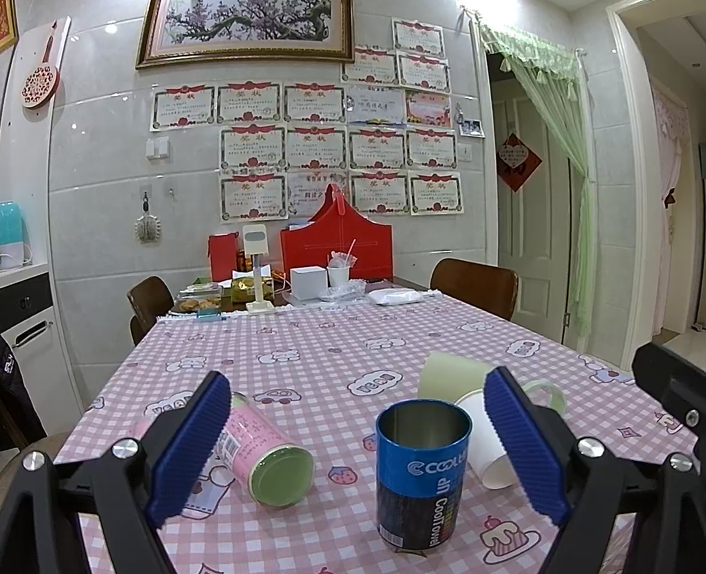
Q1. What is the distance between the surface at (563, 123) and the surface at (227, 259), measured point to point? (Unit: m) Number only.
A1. 1.97

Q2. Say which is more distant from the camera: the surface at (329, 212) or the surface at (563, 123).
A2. surface at (563, 123)

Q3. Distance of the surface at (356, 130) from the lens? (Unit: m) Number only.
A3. 1.45

